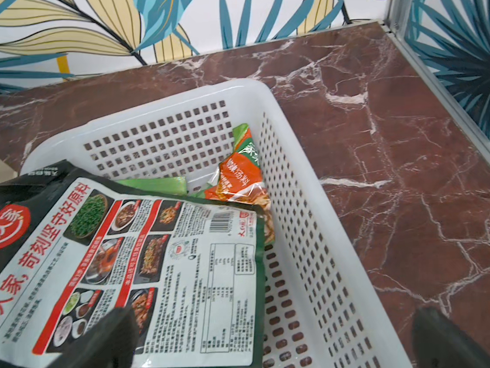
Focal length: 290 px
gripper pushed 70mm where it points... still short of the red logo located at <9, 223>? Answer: Yes.
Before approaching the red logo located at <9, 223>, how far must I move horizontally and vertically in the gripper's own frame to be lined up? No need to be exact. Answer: Left 221mm, down 70mm.
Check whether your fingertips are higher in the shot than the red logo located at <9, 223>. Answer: No.
